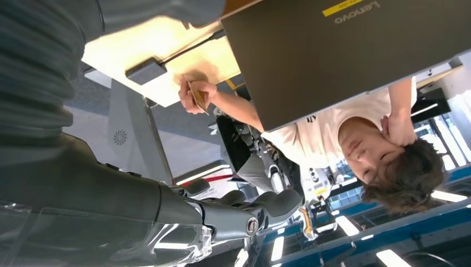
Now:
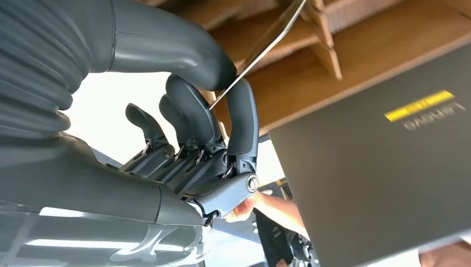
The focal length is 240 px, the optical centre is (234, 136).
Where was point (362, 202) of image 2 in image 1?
[295, 82]
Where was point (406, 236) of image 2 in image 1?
[319, 101]
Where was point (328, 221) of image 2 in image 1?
[269, 97]
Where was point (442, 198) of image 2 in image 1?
[346, 76]
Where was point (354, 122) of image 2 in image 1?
[297, 17]
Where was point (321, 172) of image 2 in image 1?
[267, 61]
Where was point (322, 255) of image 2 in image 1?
[263, 119]
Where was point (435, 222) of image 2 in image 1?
[339, 91]
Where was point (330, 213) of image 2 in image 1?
[271, 91]
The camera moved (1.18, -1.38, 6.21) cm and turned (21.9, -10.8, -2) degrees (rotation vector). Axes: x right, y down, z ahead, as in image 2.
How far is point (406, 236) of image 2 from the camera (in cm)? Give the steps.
In image 1: (319, 101)
Lens distortion: small
Corrected for the turn = (319, 101) rotated by (-21.9, 10.8, 2) degrees = (377, 200)
Shift in y = 200 - 236 = -36 px
Pixels from centre = 200 - 136 = 64 px
Depth = (focal length · move down - pixels from centre · move ahead) / shift = (240 · (-1.38) - 64 · 6.21) / (-36) = (-331.2 - 397.44) / (-36) = -728.64 / (-36) = 20.2 cm
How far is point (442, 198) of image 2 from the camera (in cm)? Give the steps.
In image 1: (346, 76)
Lens distortion: small
Corrected for the turn = (346, 76) rotated by (-21.9, 10.8, 2) degrees = (405, 173)
Shift in x = 405 - 442 = -37 px
Pixels from centre = 405 - 234 = 171 px
Depth = (focal length · move right - pixels from centre · move ahead) / shift = (240 · 1.18 - 171 · 6.21) / (-37) = (283.2 - 1061.91) / (-37) = -778.71 / (-37) = 21.0 cm
